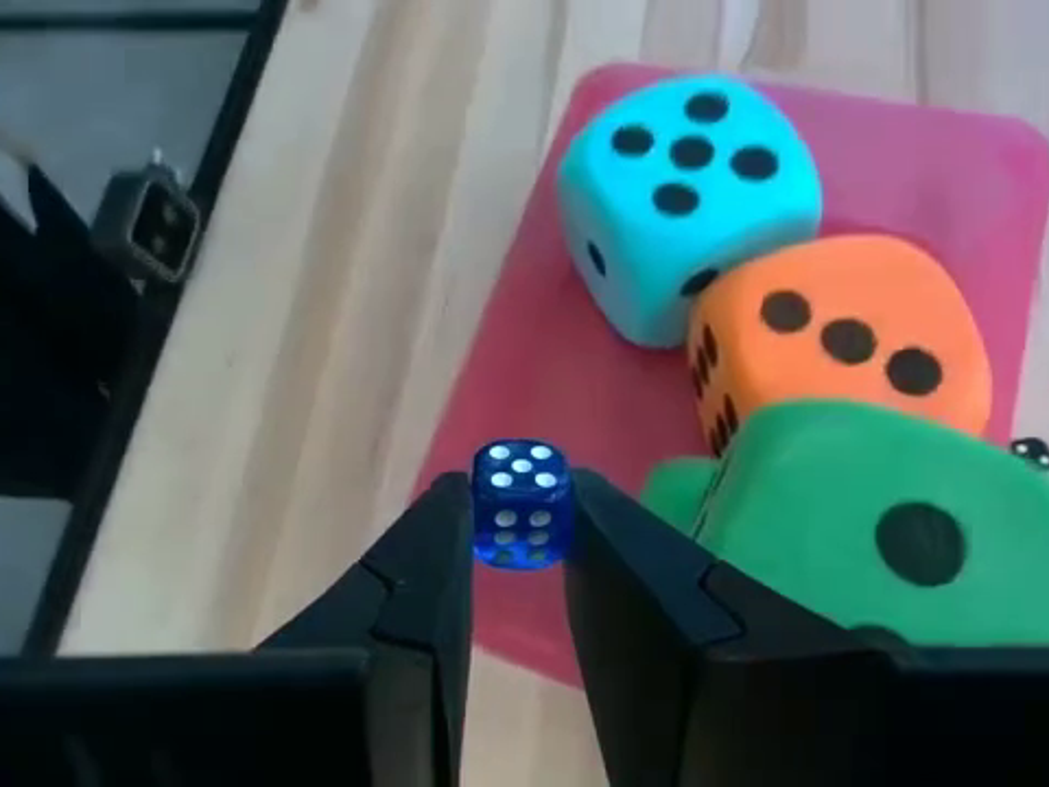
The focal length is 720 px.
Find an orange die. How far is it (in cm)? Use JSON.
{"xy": [838, 320], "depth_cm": 23.9}
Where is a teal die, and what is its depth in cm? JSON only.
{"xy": [687, 171], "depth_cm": 26.7}
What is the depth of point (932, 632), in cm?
13.4
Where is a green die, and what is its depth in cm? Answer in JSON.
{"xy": [914, 532], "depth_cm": 14.1}
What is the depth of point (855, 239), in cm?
24.9
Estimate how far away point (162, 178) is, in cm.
37.5
